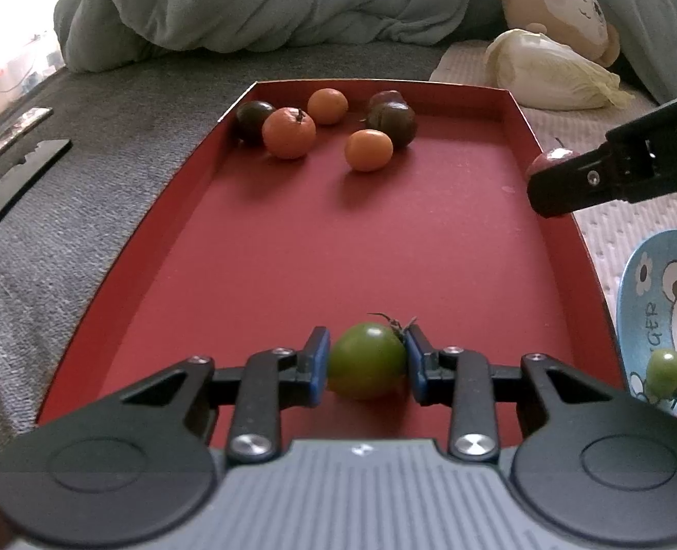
- Where in the image can you see a red tray?
- [266, 255]
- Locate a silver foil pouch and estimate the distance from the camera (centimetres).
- silver foil pouch not visible
- Can you see whether the spot at pixel [392, 106] or the spot at pixel [364, 332] is farther from the camera?
- the spot at pixel [392, 106]
- Where in the image do you see a small green fruit, and how far from the camera (in centimetres)?
- [666, 374], 14 centimetres
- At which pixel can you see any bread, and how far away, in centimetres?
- can't see any bread
- Locate a green tomato and estimate the distance from the camera (centimetres).
- [367, 360], 14 centimetres
